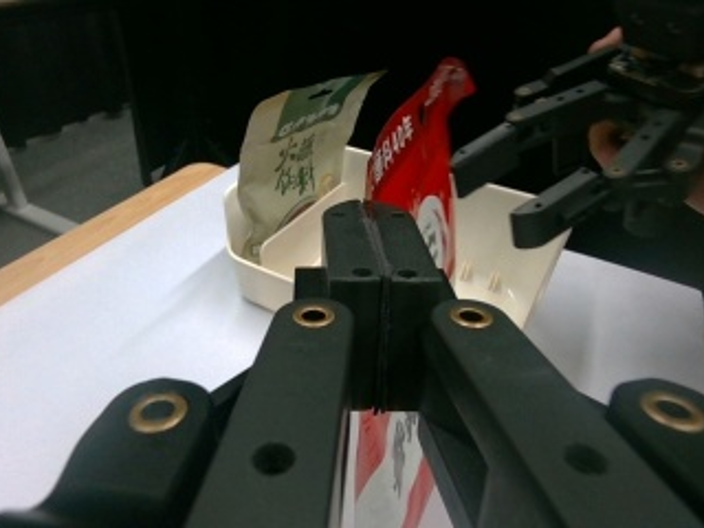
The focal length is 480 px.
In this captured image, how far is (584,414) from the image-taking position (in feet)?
0.19

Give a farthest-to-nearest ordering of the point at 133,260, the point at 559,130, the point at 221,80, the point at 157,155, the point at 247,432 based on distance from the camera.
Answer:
the point at 157,155 → the point at 221,80 → the point at 133,260 → the point at 559,130 → the point at 247,432

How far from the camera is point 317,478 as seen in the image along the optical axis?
0.05m

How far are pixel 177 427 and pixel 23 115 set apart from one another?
249.1 centimetres

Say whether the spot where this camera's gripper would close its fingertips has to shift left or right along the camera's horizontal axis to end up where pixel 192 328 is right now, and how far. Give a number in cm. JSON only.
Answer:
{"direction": "left", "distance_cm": 12.4}

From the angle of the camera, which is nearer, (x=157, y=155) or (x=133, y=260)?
(x=133, y=260)

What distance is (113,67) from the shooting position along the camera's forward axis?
2.29 meters

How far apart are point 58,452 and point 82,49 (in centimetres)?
240.7

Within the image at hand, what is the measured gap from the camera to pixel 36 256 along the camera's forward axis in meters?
0.45

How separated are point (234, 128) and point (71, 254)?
36.02 inches

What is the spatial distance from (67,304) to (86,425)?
4.98 inches

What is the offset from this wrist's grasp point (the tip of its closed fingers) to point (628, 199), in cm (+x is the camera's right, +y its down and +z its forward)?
(12.0, -2.4, 10.4)

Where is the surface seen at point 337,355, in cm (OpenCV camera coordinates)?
(-0.2, 1.3, 6.9)

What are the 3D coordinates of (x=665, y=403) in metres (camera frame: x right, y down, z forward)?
(0.040, 0.018, 0.063)

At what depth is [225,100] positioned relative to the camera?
126.1 cm

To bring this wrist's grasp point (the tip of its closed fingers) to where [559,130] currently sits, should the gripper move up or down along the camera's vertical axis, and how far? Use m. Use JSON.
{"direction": "up", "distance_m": 0.065}

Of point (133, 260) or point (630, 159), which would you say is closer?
point (630, 159)

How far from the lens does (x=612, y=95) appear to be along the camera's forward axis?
24.6cm

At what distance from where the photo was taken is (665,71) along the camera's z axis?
0.23m

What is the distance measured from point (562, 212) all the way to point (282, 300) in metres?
0.21

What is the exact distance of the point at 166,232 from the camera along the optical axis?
470 mm

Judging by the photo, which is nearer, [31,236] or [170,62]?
[170,62]

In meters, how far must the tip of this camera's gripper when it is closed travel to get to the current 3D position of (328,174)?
0.31

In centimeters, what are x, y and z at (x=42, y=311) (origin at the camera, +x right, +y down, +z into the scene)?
(-24.7, 3.8, 36.8)

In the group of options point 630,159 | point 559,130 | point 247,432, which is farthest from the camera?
point 559,130

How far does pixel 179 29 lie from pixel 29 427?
3.966 feet

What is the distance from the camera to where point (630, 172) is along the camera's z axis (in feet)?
0.67
